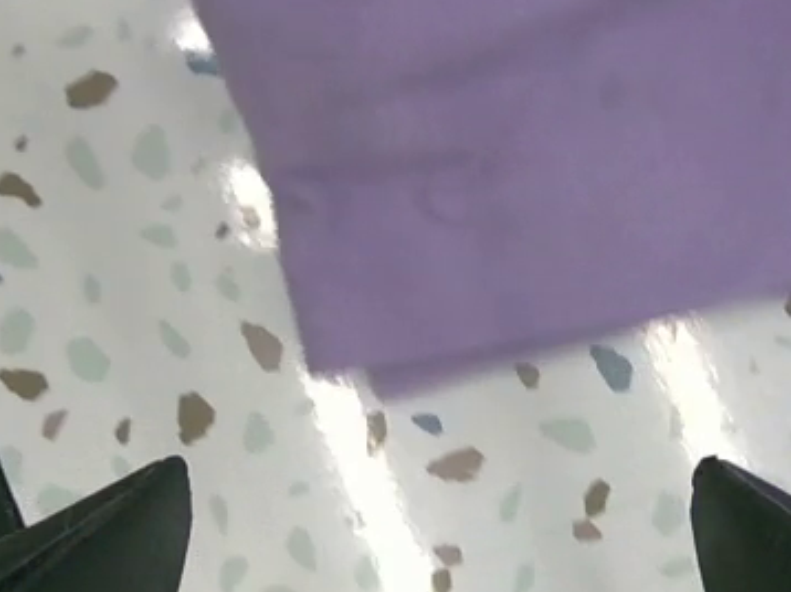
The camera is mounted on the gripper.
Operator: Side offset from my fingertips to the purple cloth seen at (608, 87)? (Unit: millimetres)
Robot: right: 55
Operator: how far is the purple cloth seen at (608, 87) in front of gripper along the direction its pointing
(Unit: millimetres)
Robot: 178
